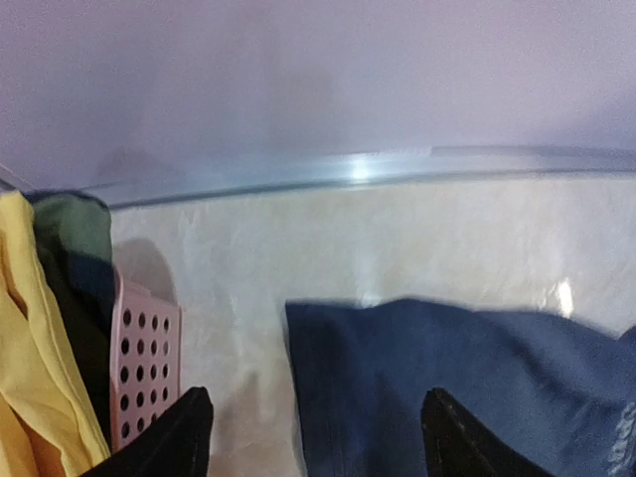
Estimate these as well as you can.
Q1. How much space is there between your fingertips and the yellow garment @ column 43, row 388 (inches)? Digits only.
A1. 3.9

